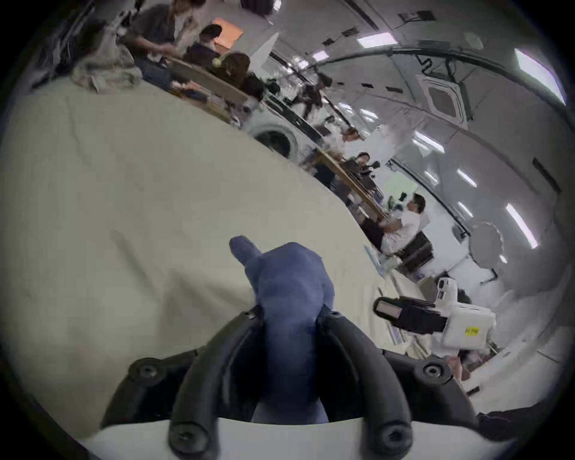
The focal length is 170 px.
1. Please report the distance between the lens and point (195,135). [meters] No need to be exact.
0.43 meters.
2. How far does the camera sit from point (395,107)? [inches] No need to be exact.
191 inches.
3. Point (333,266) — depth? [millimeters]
477 millimeters.
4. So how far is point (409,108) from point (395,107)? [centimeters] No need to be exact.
66 centimeters.
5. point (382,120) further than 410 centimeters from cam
Yep.
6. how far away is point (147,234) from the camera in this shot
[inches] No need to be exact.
7 inches.
